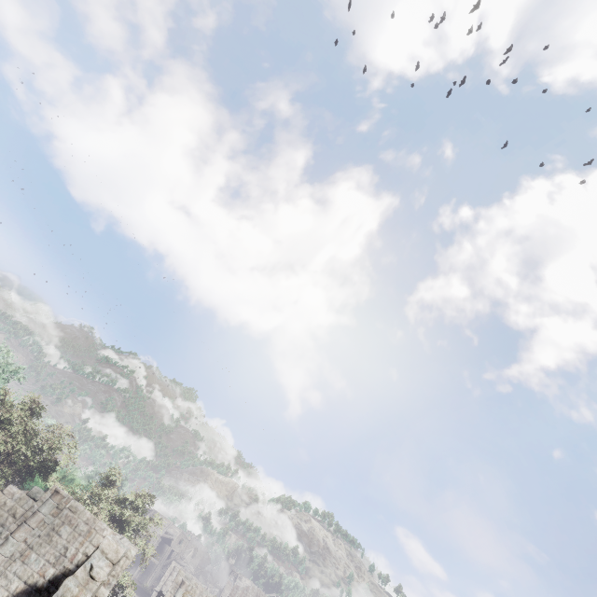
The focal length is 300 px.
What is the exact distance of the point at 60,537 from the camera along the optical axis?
51.8 feet

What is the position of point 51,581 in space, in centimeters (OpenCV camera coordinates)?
(-1225, 1406, 1482)

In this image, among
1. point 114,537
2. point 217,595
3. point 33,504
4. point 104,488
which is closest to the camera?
point 114,537

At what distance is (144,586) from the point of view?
52344 mm

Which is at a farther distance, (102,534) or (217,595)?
(217,595)

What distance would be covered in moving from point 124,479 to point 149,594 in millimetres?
19114

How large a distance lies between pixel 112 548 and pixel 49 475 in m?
20.2

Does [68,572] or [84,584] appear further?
[68,572]

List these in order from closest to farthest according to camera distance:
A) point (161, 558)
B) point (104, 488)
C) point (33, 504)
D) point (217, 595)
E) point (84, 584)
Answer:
point (84, 584)
point (33, 504)
point (104, 488)
point (161, 558)
point (217, 595)

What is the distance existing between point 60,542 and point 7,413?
9053 millimetres

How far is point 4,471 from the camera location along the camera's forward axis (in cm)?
1959

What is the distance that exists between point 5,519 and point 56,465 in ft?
18.6

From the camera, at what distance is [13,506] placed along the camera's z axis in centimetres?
1583

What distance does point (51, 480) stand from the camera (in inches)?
886

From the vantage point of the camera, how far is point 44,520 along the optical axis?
51.7 ft

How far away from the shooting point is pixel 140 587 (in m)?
52.2

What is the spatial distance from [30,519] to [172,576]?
155ft

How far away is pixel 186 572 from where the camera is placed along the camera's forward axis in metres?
50.8

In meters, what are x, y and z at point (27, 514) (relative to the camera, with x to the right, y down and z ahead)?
(-14.25, 11.35, 15.70)

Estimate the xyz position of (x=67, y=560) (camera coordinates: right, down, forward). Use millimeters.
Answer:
(-11934, 13525, 15430)

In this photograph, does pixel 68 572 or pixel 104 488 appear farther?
pixel 104 488

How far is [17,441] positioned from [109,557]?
54.0 feet

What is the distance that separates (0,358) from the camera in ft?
91.9
